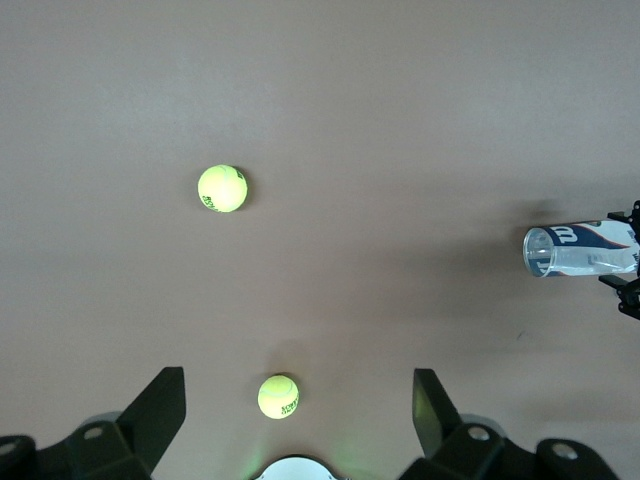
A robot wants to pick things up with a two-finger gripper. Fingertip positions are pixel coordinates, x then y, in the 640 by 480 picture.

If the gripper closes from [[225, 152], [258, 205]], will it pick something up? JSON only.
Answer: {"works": false, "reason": "slips"}

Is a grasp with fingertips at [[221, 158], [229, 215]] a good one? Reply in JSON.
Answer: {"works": true}

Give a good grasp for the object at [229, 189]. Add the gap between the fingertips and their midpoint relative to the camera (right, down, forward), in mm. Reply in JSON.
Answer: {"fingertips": [[210, 160], [238, 214]], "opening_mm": 87, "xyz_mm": [-143, -82, 563]}

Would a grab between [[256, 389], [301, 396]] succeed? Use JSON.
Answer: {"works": true}

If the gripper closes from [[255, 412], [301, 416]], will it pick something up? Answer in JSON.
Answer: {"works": false, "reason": "slips"}

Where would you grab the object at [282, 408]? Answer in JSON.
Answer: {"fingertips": [[254, 389], [303, 397]]}

